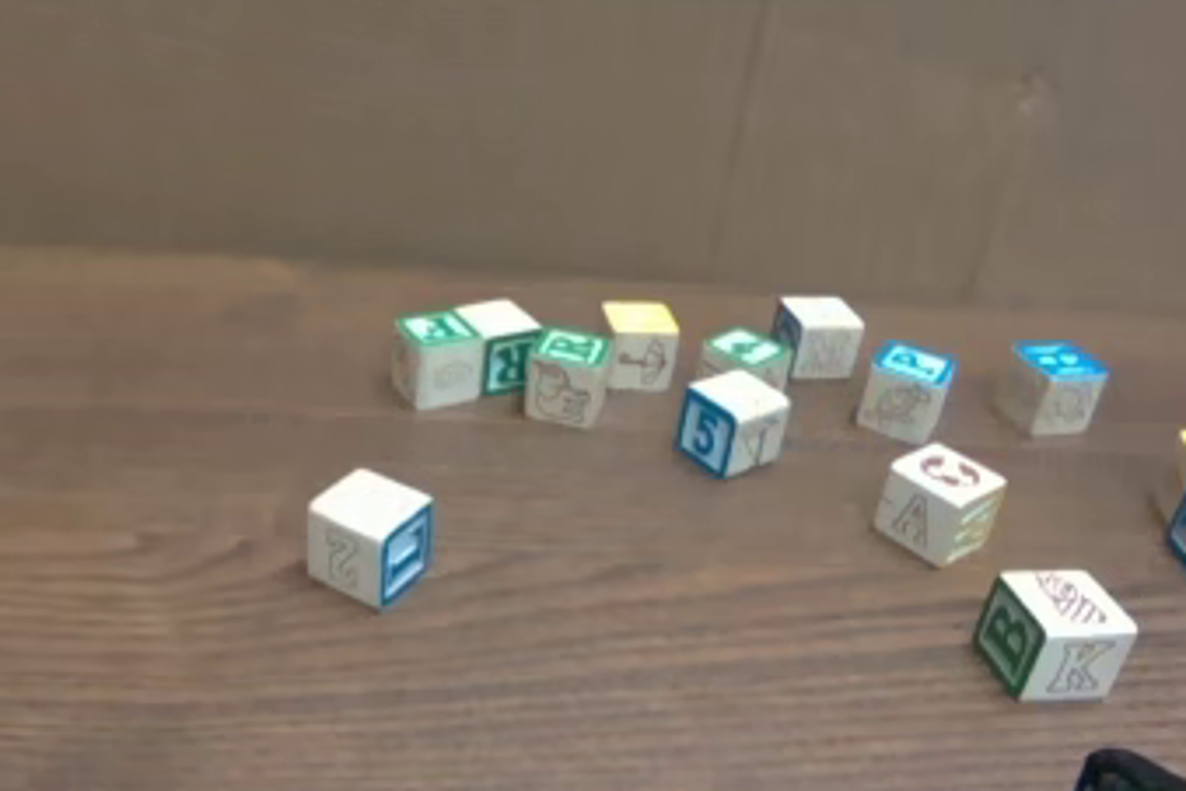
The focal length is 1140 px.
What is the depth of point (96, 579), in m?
0.376
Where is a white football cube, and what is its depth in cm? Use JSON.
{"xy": [816, 323], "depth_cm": 51.9}
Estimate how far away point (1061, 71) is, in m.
0.574
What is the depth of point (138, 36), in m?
0.576
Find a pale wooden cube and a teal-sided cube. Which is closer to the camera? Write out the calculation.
Pale wooden cube: at (1058, 635), depth ≈ 34.1 cm
Teal-sided cube: at (505, 327), depth ≈ 48.9 cm
Comparison: 34.1 < 48.9
Closer: pale wooden cube
